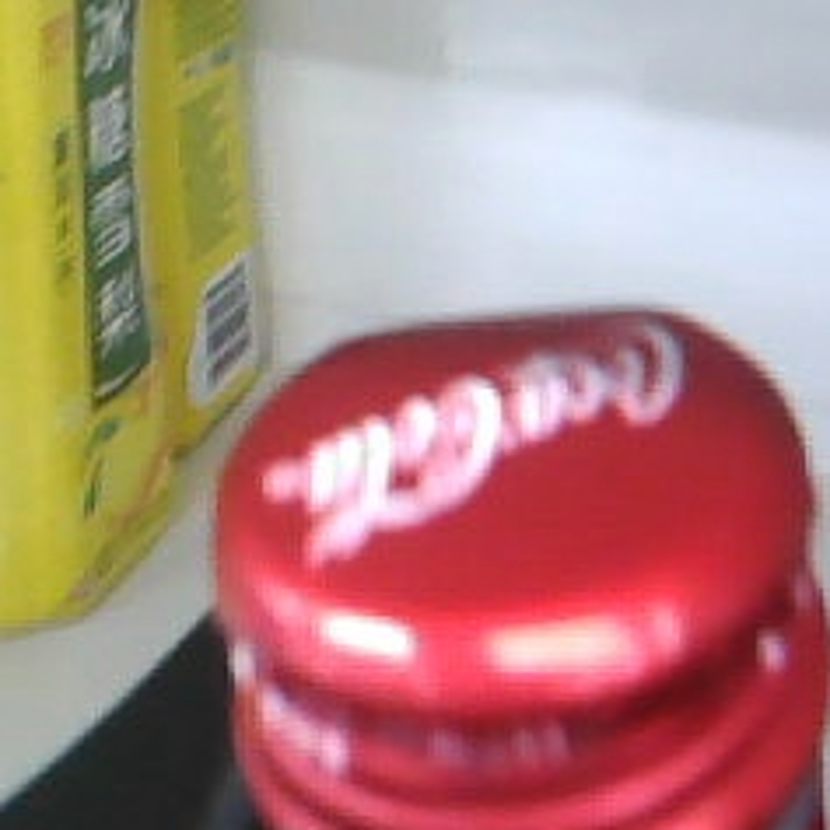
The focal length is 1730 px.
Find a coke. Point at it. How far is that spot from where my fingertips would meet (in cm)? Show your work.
Where the fingertips would meet: pixel (619, 636), depth: about 12.0 cm
Coke: pixel (513, 499), depth: about 7.8 cm
Forward = object depth - fingertip depth = 7.8 - 12.0 = -4.2 cm
Right of the fingertips: about -0.5 cm
Down from the fingertips: about -1.7 cm
Distance = sqrt(forward^2 + right^2 + down^2) = sqrt((-4.2)^2 + (-0.5)^2 + (-1.7)^2) = 4.6 cm
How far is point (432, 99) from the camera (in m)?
0.419
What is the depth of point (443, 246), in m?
0.435
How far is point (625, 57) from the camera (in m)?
0.402
